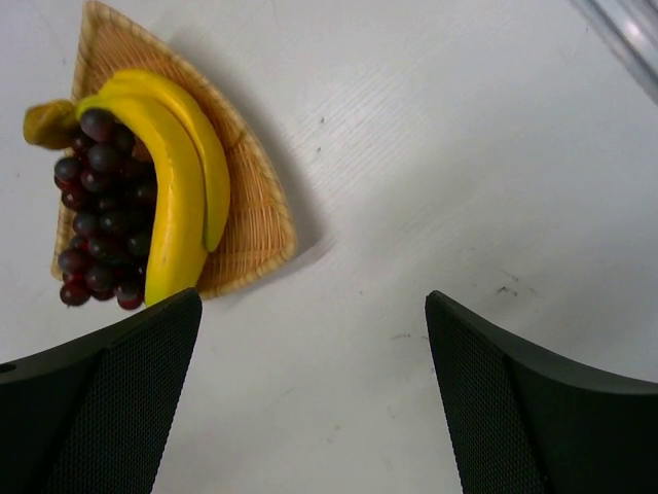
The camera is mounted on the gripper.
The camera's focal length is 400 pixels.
Find the distance between the banana seen at column 175, row 183 and the camera. No need to be exact.
268 mm
Are the camera and the basket seen at column 251, row 219 more than 170 mm apart?
Yep
What's the extra depth of the surface at column 329, row 391 beyond the grapes seen at column 92, row 219? No need to be exact.
57 mm
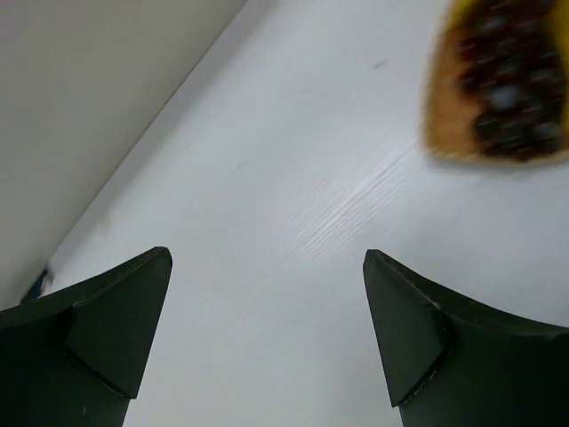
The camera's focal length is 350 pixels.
Find the distance between the surface at column 469, row 220 and the camera. No need to be exact.
354 mm
Are the camera and the basket seen at column 442, row 97 more than 670 mm apart?
Nope
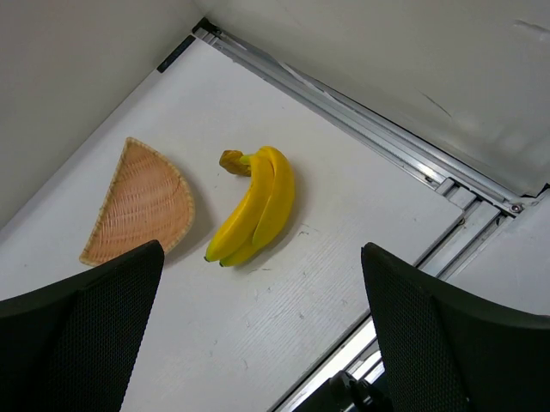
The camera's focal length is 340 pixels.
Find the distance between the surface at column 363, row 193 and the camera. No need to be exact.
430 mm
Are the camera and the shallow orange-tan woven basket seen at column 142, row 206 more than 1000 mm apart?
Nope
